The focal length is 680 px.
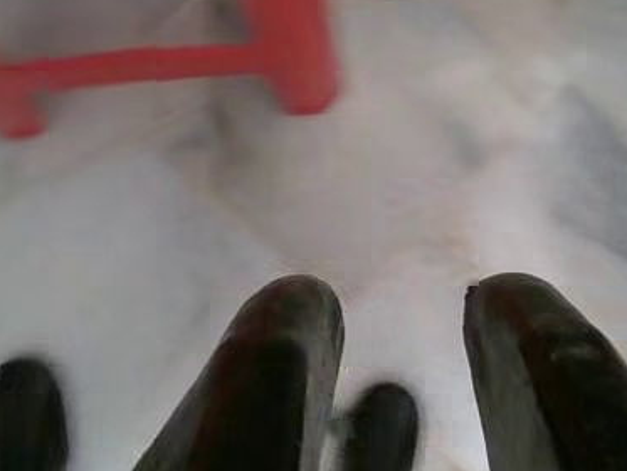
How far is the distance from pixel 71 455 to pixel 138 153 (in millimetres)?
293

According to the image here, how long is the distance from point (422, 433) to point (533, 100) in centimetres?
35.9

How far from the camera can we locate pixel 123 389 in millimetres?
656

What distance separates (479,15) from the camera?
0.713m

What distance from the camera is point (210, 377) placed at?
8.0 cm

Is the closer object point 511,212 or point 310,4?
point 310,4

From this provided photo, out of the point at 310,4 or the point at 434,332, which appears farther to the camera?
the point at 434,332

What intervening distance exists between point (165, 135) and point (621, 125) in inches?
18.50

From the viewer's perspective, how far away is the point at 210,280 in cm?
66.5

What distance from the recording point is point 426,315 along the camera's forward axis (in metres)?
0.663

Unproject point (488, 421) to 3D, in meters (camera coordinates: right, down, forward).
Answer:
(0.024, 0.026, 0.092)

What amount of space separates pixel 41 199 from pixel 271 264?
0.750ft

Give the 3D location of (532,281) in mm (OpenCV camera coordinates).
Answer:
(31, 7, 93)

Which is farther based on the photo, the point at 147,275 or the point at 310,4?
the point at 147,275

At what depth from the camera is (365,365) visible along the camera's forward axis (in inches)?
25.88

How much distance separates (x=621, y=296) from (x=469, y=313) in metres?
0.637

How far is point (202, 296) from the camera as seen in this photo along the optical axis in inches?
26.12

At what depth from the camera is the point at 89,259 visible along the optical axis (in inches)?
26.24

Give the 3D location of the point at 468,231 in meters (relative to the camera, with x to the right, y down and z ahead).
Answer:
(0.156, -0.004, 0.673)

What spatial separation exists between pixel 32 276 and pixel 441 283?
393mm

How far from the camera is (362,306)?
26.12 inches
